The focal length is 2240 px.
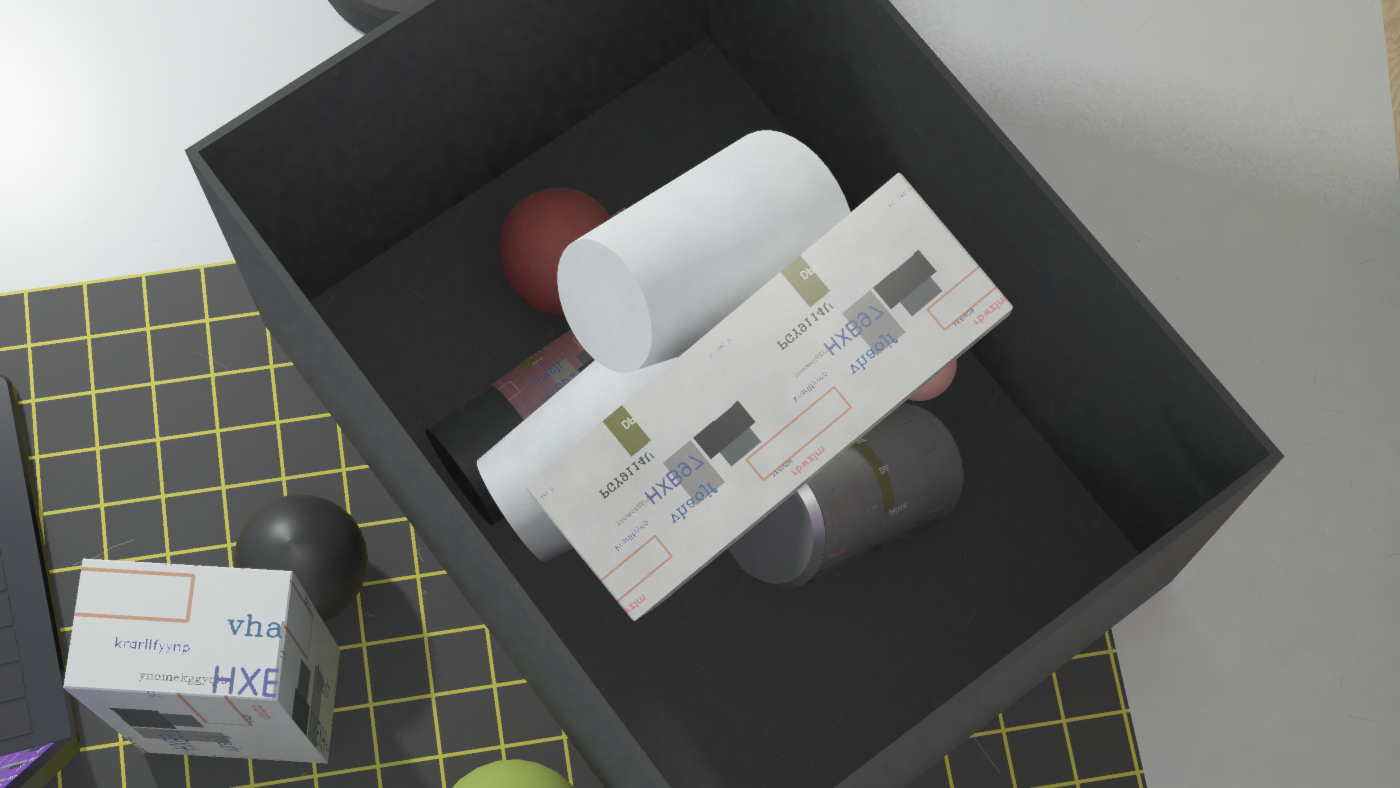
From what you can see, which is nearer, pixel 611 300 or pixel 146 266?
pixel 611 300

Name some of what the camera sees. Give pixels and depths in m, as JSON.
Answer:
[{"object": "cup", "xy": [695, 250], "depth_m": 0.948}, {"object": "box", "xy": [769, 397], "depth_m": 0.928}]

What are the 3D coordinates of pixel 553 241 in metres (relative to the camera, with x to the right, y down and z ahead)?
(-0.075, -0.078, 1.146)

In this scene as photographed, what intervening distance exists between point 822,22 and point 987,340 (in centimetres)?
19.3

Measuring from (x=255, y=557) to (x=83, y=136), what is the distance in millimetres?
290

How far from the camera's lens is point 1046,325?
1.09 m

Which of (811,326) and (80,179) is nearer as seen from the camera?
(811,326)

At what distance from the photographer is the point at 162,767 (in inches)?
44.25

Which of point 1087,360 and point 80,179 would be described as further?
point 80,179

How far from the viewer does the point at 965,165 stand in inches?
41.51

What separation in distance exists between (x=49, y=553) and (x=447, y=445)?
0.22 meters

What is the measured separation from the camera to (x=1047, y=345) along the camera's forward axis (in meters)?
1.10

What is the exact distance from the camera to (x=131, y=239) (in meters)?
1.22

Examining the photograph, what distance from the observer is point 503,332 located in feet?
3.94

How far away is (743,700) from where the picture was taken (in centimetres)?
113.8

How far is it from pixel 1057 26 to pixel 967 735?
416 millimetres

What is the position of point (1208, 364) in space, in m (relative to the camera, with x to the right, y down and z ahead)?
(0.275, -0.016, 1.207)

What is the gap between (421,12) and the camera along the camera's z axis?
3.352 feet
